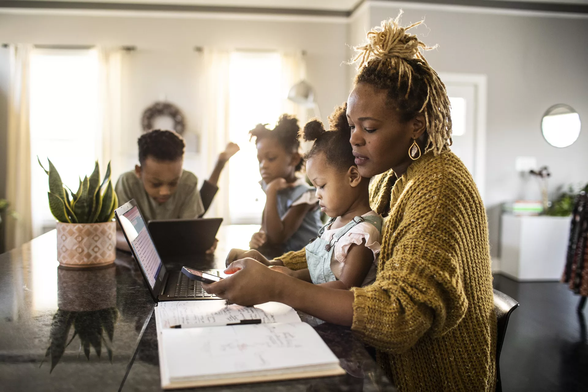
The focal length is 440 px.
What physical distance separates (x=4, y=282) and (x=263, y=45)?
15.3 feet

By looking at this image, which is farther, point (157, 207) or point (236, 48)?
point (236, 48)

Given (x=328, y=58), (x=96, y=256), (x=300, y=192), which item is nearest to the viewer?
(x=96, y=256)

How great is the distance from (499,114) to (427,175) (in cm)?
472

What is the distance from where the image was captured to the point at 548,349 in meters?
2.71

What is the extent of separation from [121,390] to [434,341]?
65 cm

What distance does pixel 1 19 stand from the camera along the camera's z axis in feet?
17.0

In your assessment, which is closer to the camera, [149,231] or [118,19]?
[149,231]

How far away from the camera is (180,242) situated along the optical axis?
1.76 metres

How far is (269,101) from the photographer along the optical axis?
543cm

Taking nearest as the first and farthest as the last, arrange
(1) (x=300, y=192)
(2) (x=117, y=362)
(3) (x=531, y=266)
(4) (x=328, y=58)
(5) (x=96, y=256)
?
(2) (x=117, y=362) < (5) (x=96, y=256) < (1) (x=300, y=192) < (3) (x=531, y=266) < (4) (x=328, y=58)

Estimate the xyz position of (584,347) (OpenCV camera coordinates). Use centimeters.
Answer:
(180, 94, 276)

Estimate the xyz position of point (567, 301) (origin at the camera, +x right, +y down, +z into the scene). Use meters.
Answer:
(2.36, 0.91, 3.82)

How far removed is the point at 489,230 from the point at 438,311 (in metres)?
4.93

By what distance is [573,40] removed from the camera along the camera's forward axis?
527cm

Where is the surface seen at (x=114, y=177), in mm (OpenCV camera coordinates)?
(-2146, -221, 5309)

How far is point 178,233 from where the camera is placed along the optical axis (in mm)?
1719

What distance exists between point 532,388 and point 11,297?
232cm

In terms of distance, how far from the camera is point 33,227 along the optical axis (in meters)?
5.16

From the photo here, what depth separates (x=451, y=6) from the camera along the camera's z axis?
494 centimetres

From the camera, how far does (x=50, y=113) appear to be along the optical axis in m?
5.29

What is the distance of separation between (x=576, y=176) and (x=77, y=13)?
20.3ft

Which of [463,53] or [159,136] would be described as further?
[463,53]
